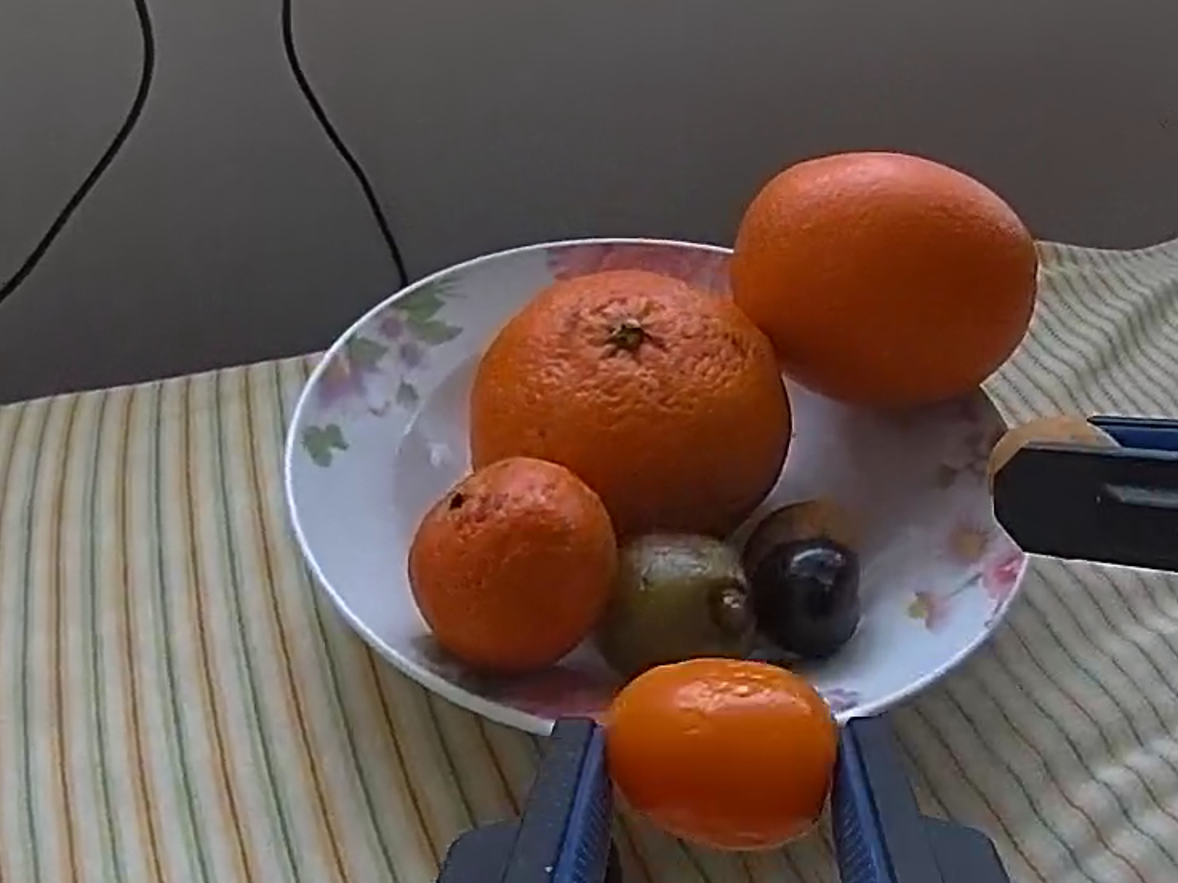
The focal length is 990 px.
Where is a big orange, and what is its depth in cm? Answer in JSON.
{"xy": [887, 279], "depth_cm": 22.1}
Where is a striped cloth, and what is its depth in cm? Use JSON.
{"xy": [61, 727], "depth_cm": 18.0}
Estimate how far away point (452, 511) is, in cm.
17.2
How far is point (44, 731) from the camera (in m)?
0.178
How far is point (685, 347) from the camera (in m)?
0.206
